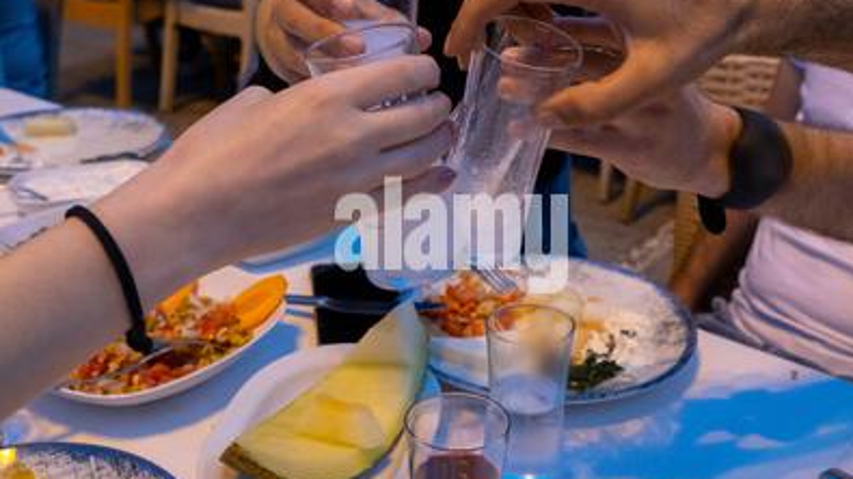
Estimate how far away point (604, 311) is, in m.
1.079
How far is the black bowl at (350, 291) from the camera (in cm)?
108.0
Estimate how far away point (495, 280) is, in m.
1.181
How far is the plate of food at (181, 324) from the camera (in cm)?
103.6
